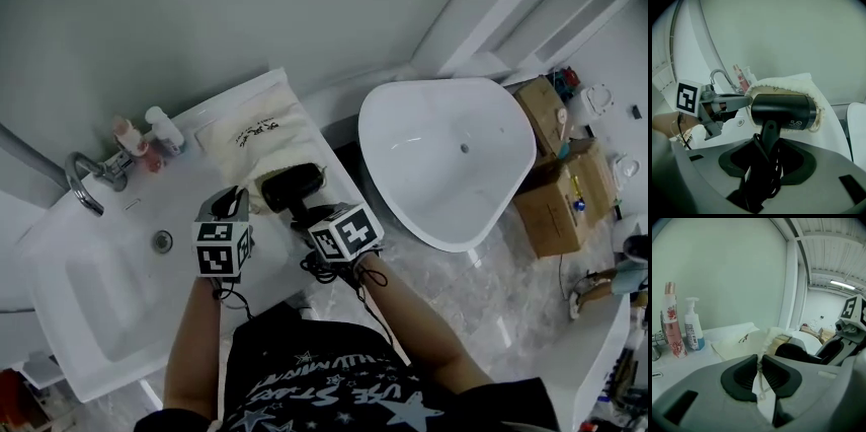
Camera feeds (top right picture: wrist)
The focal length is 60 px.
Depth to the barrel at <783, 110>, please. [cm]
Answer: It's 10.4 centimeters away.
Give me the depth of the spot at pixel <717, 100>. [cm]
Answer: I'd estimate 12.9 centimeters.
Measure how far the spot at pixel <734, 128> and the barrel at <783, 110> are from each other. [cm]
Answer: Looks like 30.0 centimeters.
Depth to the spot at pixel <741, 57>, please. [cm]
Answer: Around 47.8 centimeters.
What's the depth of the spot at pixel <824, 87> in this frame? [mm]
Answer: Roughly 353 millimeters.
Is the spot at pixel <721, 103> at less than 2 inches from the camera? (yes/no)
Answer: no
